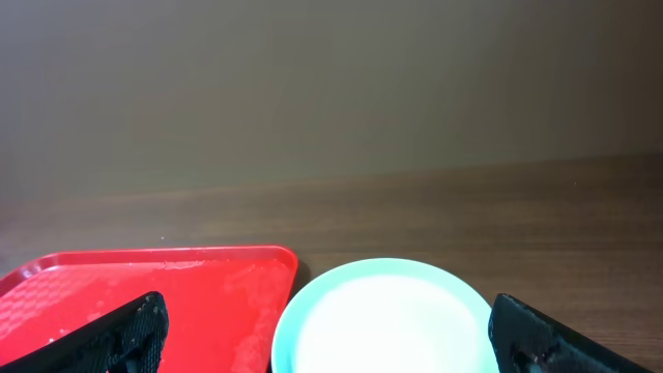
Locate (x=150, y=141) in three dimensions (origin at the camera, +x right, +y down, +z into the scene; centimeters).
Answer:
(-34.3, -8.5, 64.5)

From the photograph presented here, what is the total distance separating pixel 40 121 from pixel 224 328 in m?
0.62

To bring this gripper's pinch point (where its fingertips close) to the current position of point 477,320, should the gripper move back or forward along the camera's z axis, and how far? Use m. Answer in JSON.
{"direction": "forward", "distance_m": 0.190}

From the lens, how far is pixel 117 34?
1.847 feet

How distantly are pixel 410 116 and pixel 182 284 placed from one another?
0.43 m

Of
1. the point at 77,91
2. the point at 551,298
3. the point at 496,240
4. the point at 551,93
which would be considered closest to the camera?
the point at 551,298

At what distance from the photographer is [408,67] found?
1.769ft

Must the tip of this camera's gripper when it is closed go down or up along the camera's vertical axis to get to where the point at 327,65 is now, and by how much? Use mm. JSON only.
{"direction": "up", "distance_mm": 231}

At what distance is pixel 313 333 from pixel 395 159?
0.38 meters

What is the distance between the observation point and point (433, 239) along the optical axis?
41.9cm

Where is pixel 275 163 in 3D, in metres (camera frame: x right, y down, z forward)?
(-0.101, -0.042, 0.639)

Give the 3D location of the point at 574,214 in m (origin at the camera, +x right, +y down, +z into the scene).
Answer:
(0.317, 0.038, 0.428)

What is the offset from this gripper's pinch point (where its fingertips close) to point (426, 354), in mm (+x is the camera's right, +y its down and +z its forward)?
(80, 104, 179)

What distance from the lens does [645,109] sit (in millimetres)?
532

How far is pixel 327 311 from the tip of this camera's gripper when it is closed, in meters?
0.24

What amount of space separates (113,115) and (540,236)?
2.374ft

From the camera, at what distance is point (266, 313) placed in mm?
342

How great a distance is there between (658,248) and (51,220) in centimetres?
92.4

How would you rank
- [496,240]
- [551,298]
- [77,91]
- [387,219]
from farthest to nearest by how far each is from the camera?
[77,91], [387,219], [496,240], [551,298]

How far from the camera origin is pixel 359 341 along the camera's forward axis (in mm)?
293

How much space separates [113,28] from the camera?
55.9cm

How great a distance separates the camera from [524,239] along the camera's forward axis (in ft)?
1.30

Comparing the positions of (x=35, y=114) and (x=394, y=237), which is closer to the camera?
(x=394, y=237)

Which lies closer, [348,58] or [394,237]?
[394,237]

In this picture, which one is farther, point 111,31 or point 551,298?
point 111,31

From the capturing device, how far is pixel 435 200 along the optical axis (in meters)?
0.51

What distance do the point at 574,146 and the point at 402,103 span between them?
0.30 m
